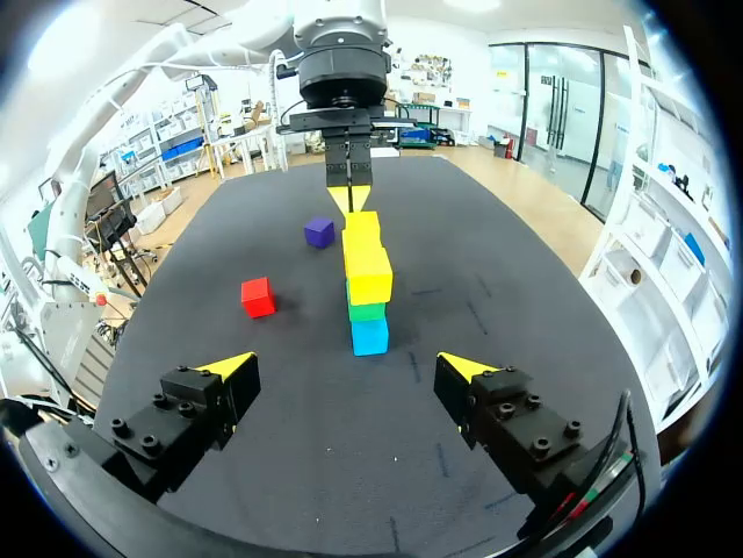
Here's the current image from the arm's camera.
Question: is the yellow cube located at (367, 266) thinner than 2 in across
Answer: Yes.

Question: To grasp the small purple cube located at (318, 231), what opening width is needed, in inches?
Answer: 1.6 in.

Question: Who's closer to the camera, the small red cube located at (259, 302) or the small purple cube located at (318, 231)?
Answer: The small red cube.

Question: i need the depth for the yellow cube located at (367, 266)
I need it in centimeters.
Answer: 17.2 cm.

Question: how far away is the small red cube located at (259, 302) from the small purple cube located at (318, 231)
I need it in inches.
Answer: 5.1 in.

